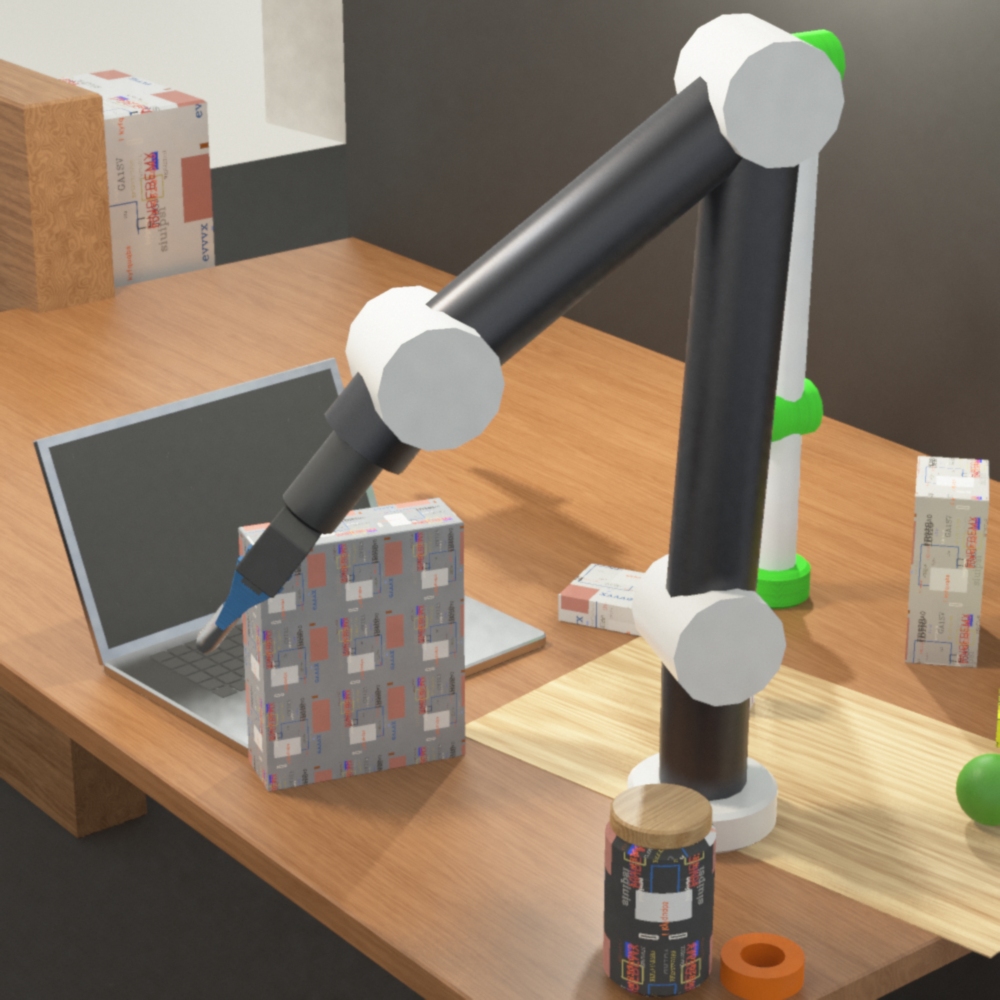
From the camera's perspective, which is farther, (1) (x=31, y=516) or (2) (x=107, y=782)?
(2) (x=107, y=782)

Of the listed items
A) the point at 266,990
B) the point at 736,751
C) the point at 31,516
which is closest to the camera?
the point at 736,751

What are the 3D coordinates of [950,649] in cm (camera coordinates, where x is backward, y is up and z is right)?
(-225.0, -13.4, 40.4)

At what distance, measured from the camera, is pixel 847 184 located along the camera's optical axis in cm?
274.4

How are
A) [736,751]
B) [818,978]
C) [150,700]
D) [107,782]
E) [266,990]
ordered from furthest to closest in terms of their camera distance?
[107,782]
[266,990]
[150,700]
[736,751]
[818,978]

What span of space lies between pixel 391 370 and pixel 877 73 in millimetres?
1131

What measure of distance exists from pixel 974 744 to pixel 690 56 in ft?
2.19

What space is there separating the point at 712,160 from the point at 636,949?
553mm

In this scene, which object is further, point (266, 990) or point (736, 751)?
point (266, 990)

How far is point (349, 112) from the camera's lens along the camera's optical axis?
3472 mm

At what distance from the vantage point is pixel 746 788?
1971mm

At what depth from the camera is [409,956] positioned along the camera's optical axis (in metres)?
1.82

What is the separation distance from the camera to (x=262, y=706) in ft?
6.63

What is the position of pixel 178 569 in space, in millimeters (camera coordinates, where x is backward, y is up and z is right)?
(-2298, -64, -294)

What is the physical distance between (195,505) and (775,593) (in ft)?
1.80

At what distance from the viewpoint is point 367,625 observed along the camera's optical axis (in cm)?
202.1

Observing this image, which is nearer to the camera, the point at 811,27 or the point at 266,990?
the point at 811,27

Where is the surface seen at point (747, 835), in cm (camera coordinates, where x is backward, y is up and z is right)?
(-194.7, -26.0, 19.2)

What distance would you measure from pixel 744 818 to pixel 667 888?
227mm

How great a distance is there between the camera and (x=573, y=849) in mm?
1956

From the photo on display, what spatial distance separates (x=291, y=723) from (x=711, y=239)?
53.8 cm

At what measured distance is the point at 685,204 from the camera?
5.786 feet

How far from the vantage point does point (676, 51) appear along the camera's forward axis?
2.91 m
